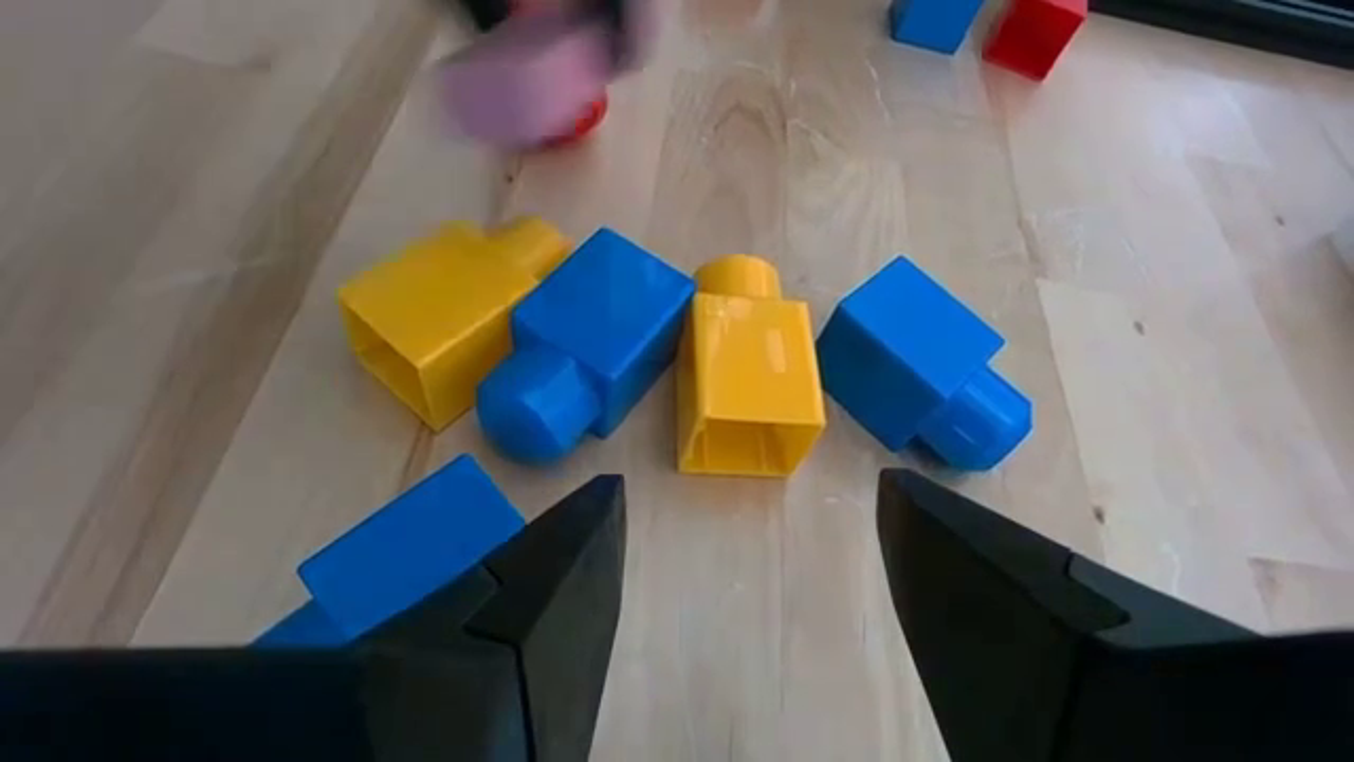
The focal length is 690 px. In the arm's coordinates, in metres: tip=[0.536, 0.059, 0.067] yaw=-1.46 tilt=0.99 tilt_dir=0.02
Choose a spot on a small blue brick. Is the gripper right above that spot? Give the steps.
Small blue brick: pixel (426, 538)
Where the gripper would land: (688, 625)
Error right in the image ≈ -0.056 m
Error up in the image ≈ 0.004 m
Image right, in the arm's axes = (cos(yaw), sin(yaw)) = (cos(-1.46), sin(-1.46)) = (0.111, -0.994)
Image up, in the arm's axes = (-sin(yaw), cos(yaw)) = (0.994, 0.111)
Move = error right × image right + error up × image up = -0.056 × (0.111, -0.994) + 0.004 × (0.994, 0.111) = (-0.002, 0.056) m
Target = tip + move = (0.536, 0.059) + (-0.002, 0.056) = (0.534, 0.115) m
Distance to move = √((-0.002)² + 0.056²) = 0.056 m
Lined up (within 0.02 m)? 0.056 ≥ 0.02, so no
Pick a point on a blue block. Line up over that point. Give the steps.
Blue block: pixel (910, 348)
Where the gripper would land: (688, 625)
Error right in the image ≈ 0.053 m
Error up in the image ≈ 0.063 m
Image right, in the arm's axes = (cos(yaw), sin(yaw)) = (cos(-1.46), sin(-1.46)) = (0.111, -0.994)
Image up, in the arm's axes = (-sin(yaw), cos(yaw)) = (0.994, 0.111)
Move = error right × image right + error up × image up = 0.053 × (0.111, -0.994) + 0.063 × (0.994, 0.111) = (0.069, -0.046) m
Target = tip + move = (0.536, 0.059) + (0.069, -0.046) = (0.605, 0.013) m
Distance to move = √(0.069² + (-0.046)²) = 0.083 m
Lined up before the move (within 0.02 m)? 0.083 ≥ 0.02, so no
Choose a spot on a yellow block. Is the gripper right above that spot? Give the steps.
Yellow block: pixel (430, 303)
Where the gripper would land: (688, 625)
Error right in the image ≈ -0.067 m
Error up in the image ≈ 0.061 m
Image right, in the arm's axes = (cos(yaw), sin(yaw)) = (cos(-1.46), sin(-1.46)) = (0.111, -0.994)
Image up, in the arm's axes = (-sin(yaw), cos(yaw)) = (0.994, 0.111)
Move = error right × image right + error up × image up = -0.067 × (0.111, -0.994) + 0.061 × (0.994, 0.111) = (0.053, 0.073) m
Target = tip + move = (0.536, 0.059) + (0.053, 0.073) = (0.589, 0.132) m
Distance to move = √(0.053² + 0.073²) = 0.090 m
Lined up (within 0.02 m)? 0.090 ≥ 0.02, so no
